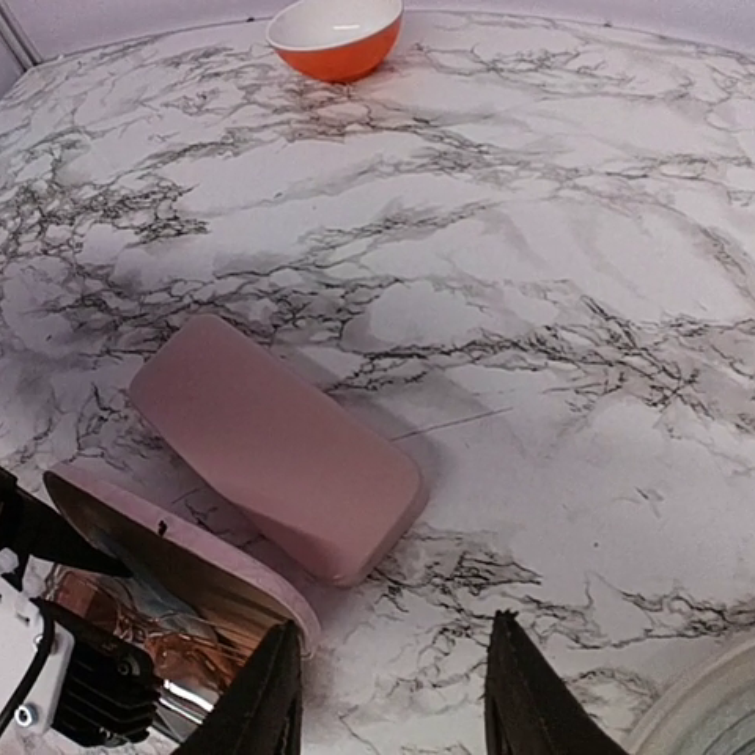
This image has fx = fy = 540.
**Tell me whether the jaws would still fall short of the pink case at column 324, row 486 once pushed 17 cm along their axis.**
No

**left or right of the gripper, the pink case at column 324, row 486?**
Left

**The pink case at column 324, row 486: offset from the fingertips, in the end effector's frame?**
2.8 cm left, 6.0 cm down and 12.8 cm forward

